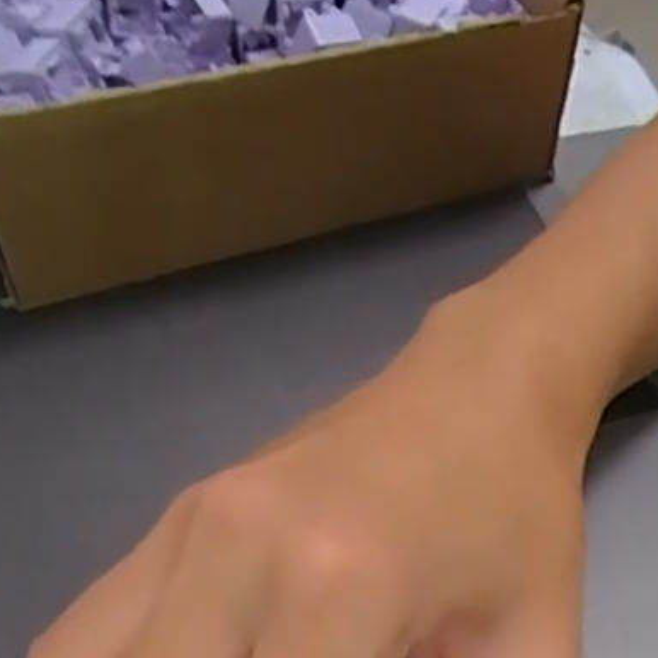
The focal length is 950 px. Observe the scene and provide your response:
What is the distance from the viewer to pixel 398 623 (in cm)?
14.4

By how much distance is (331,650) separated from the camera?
0.459 feet

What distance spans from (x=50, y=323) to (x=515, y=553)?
188mm

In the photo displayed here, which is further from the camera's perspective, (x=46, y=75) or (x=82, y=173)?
(x=46, y=75)

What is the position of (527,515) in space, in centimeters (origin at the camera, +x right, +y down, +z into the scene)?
(3.7, 3.5, 17.6)

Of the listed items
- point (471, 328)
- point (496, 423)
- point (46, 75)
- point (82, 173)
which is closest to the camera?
point (496, 423)

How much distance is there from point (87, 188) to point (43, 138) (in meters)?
0.022

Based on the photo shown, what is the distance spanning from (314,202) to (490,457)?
163 mm

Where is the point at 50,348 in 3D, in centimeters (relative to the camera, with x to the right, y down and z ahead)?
(-8.6, 0.6, 29.9)

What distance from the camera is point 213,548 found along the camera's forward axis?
0.155 meters

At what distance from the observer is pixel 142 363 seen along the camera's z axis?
0.965 ft

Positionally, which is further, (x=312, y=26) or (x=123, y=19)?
(x=123, y=19)

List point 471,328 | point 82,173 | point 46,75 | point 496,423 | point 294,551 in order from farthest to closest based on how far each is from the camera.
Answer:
point 46,75
point 82,173
point 471,328
point 496,423
point 294,551

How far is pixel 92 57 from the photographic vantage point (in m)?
0.339

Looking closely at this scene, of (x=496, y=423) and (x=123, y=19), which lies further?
(x=123, y=19)

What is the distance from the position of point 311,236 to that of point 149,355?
0.074 meters

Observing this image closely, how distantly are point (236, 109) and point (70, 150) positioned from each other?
49mm

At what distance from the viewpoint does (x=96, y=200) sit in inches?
11.55

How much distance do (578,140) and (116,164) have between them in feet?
0.612

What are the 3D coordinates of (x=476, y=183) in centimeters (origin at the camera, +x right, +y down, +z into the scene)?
(5.4, -5.3, 34.7)

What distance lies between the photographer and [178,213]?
1.007 feet

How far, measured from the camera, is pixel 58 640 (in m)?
0.159

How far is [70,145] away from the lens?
27.6 centimetres
